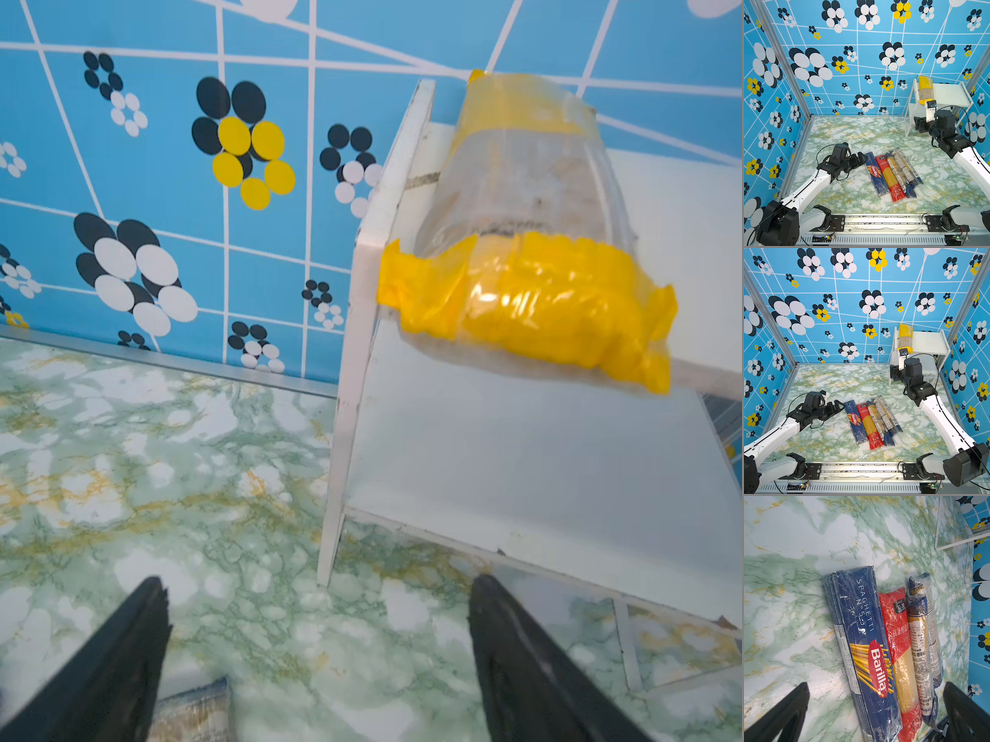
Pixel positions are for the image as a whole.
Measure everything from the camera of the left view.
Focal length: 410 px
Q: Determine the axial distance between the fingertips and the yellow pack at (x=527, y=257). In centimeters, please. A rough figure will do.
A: About 5 centimeters.
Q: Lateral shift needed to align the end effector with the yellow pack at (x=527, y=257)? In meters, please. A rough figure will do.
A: Right by 0.06 meters.
